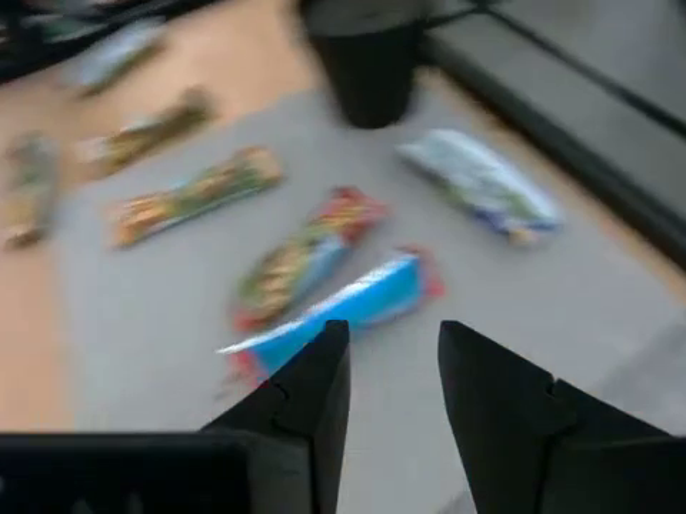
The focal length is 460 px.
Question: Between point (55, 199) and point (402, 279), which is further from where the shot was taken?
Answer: Point (55, 199)

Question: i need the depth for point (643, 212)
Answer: Roughly 12.1 in

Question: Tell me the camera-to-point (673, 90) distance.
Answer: Roughly 59.8 in

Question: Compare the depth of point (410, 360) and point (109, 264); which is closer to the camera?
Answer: Point (410, 360)

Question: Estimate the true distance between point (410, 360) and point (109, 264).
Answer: Roughly 9.7 in

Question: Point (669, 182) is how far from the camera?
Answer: Roughly 12.9 in

